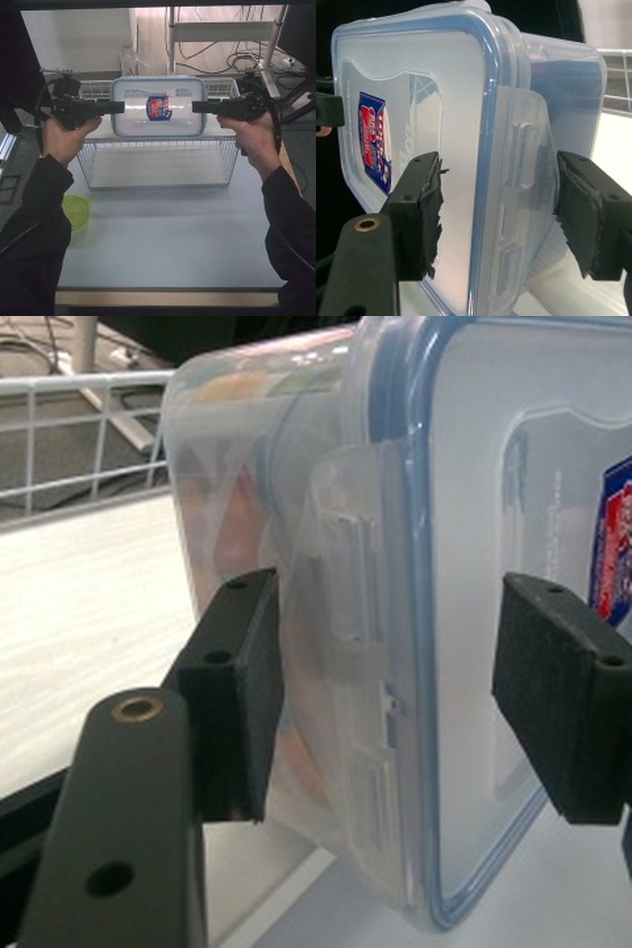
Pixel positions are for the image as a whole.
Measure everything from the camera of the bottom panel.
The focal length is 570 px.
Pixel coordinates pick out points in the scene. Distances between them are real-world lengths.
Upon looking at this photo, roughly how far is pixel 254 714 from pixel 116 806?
0.03 meters

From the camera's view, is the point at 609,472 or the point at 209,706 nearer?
the point at 209,706

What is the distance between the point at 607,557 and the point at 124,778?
18.7 cm

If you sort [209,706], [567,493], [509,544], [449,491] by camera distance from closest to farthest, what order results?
[209,706] < [449,491] < [509,544] < [567,493]

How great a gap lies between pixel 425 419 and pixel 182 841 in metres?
0.07

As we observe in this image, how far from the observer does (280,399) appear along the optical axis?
11.7cm

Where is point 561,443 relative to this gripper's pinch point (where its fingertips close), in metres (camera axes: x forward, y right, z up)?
(0.044, 0.051, 0.055)

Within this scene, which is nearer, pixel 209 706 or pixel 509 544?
pixel 209 706

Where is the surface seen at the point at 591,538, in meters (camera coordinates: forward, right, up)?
(0.184, 0.092, 0.031)

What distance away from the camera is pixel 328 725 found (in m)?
0.14

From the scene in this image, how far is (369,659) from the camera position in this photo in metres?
0.11

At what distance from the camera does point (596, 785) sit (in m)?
0.08

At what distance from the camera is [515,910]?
0.40m

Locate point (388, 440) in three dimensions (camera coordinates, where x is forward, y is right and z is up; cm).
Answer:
(9.6, 1.2, 3.2)

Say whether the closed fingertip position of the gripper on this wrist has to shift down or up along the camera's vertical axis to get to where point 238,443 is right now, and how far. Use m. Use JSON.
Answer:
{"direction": "up", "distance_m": 0.045}

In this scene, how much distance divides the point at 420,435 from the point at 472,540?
36 mm

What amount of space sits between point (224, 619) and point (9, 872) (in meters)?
0.04

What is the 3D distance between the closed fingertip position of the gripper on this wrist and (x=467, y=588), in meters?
0.02

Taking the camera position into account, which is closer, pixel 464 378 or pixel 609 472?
pixel 464 378

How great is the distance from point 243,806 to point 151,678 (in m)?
0.35

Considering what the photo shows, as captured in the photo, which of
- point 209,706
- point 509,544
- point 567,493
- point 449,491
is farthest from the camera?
point 567,493

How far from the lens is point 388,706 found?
0.12m

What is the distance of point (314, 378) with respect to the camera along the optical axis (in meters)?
0.11

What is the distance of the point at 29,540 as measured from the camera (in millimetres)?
474

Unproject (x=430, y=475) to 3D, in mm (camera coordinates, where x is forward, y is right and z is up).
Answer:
(98, 20, 27)

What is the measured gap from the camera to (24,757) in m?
0.35

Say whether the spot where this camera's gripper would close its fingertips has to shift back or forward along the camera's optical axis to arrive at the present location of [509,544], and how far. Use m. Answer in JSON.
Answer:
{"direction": "forward", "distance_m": 0.030}
